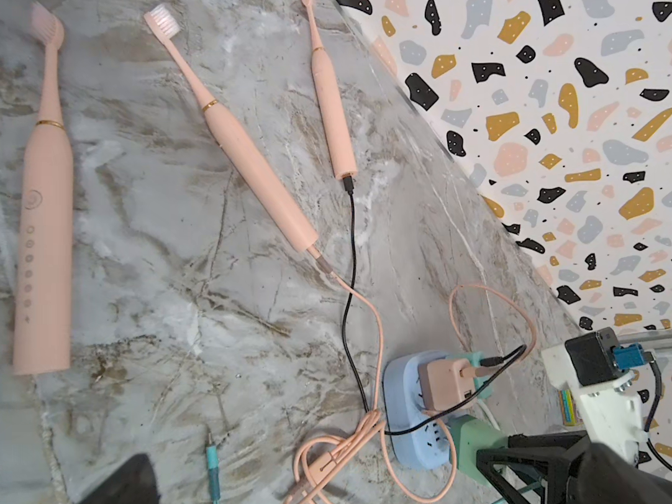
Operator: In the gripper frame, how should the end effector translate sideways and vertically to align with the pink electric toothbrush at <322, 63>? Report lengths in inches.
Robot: Left by 1.7 in; up by 1.6 in
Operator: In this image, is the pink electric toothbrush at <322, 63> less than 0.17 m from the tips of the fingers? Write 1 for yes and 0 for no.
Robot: 0
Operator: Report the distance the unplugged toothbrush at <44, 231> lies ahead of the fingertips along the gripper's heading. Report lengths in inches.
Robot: About 5.7 in
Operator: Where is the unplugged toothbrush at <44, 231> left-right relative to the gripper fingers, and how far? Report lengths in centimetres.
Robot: Left by 17.5 cm
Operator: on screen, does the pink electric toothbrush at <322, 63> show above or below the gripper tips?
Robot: Above
